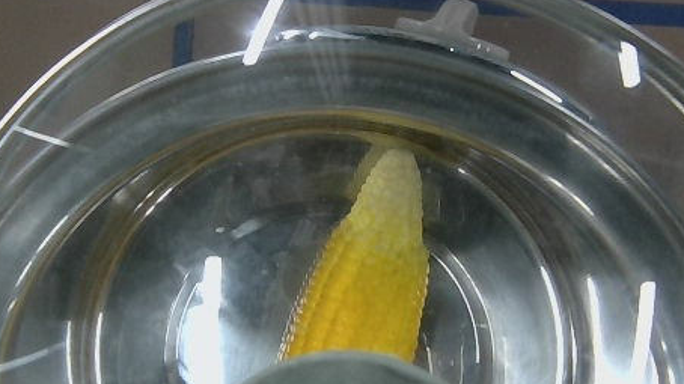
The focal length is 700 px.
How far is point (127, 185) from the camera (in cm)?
21.6
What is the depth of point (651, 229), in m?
0.191
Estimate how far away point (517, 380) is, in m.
0.287
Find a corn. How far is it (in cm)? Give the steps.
Location: (363, 274)
Edge pixels: (322, 251), (429, 271)
Span in the image = √((429 − 322)² + (271 − 251)²) = 109 px
True span ≈ 3.9 cm
Distance from the camera = focal length × true span / span in the image = 700 × 3.9 / 109 = 25.0 cm
